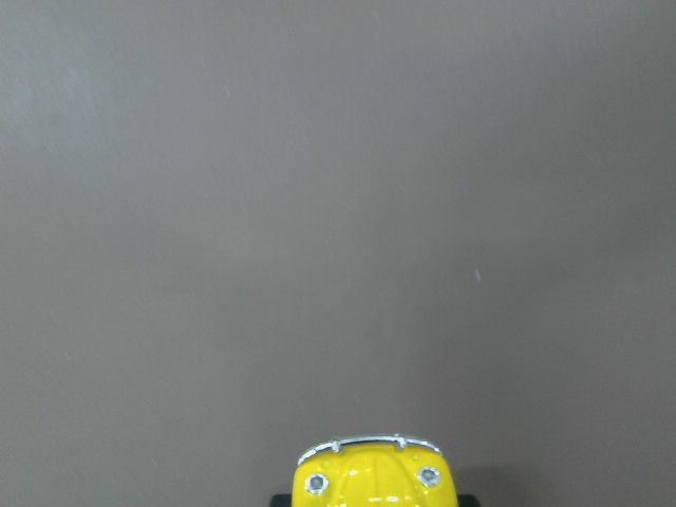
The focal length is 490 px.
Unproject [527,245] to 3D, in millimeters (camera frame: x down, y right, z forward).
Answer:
(-4, 81, 209)

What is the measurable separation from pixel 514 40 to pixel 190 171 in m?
0.153

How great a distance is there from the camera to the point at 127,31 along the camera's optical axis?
0.729ft

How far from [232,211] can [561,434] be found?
0.170 meters

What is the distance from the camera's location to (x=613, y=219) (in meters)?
0.208

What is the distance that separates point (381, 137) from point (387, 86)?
0.075ft

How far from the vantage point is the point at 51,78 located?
22.4 centimetres

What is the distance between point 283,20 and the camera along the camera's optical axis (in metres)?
0.219

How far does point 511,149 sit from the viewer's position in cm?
21.1

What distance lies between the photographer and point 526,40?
0.212 meters

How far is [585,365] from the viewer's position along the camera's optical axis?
20.6 cm

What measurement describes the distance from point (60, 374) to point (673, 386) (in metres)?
0.265

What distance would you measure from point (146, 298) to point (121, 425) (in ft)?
0.187

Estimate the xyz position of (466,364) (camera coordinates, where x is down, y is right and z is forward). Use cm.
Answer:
(4.7, 5.5, 20.9)

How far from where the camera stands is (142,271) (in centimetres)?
21.8

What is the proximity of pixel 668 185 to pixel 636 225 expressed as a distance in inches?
0.86

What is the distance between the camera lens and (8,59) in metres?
0.225

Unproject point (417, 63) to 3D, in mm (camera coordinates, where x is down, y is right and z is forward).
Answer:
(-84, 35, 215)
